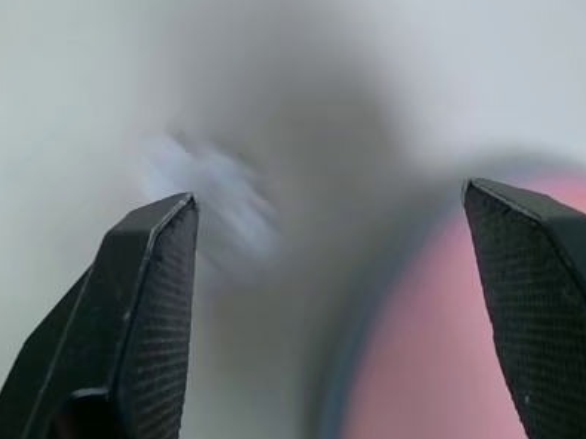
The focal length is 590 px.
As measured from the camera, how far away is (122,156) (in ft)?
0.520

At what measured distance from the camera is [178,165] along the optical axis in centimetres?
16.4

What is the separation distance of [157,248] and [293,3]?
0.449 ft

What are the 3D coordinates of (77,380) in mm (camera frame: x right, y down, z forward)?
(-22, 17, 61)

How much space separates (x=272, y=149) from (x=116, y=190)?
0.049 m

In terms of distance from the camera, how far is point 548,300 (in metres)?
0.074

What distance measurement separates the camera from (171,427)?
7.8 centimetres

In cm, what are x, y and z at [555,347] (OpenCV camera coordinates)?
(3.2, 1.5, 7.3)

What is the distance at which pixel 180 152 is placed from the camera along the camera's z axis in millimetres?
165

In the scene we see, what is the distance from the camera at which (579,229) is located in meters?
0.075

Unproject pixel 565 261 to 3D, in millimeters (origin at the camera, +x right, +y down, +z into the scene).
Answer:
(32, 5, 71)

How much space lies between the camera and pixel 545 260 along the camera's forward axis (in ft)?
0.245

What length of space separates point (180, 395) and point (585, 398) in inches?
2.01

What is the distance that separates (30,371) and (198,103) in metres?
0.119

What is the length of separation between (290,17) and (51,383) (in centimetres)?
15.4

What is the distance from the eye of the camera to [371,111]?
0.654 ft

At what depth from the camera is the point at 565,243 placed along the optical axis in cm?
7.3

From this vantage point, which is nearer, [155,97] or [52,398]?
[52,398]

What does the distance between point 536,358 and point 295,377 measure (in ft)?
0.287

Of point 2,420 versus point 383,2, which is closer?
point 2,420

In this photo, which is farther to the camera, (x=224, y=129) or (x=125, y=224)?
(x=224, y=129)
